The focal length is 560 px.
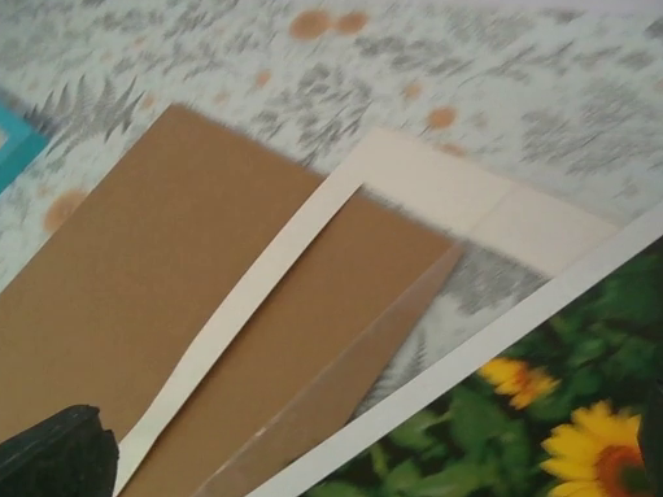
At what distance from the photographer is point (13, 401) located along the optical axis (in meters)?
0.404

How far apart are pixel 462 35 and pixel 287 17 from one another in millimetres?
171

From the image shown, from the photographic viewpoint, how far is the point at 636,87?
348 mm

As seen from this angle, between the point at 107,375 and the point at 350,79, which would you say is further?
the point at 350,79

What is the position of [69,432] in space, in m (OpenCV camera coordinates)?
(-0.039, 0.028, 0.087)

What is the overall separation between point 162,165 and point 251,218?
0.363 feet

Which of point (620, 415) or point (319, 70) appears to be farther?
point (319, 70)

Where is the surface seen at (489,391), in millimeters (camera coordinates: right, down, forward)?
(85, 76, 294)

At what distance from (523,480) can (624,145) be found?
0.208 metres

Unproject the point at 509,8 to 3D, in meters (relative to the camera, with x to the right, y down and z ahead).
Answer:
(0.138, -0.186, 0.419)

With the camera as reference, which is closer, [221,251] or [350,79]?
[221,251]

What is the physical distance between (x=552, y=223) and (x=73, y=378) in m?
0.333

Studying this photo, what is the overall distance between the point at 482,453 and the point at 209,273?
0.216 m

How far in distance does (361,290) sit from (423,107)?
149mm

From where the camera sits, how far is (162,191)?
451 millimetres

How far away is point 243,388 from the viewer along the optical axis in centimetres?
34.5

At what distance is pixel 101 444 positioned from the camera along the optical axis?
9.6 centimetres

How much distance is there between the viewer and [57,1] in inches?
26.29

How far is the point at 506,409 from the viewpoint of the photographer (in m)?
0.287

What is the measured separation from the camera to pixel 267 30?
1.664 ft

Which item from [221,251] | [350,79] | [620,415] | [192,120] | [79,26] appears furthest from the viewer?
[79,26]

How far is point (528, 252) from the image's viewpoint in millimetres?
322

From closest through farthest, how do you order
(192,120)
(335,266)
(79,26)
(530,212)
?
(530,212), (335,266), (192,120), (79,26)
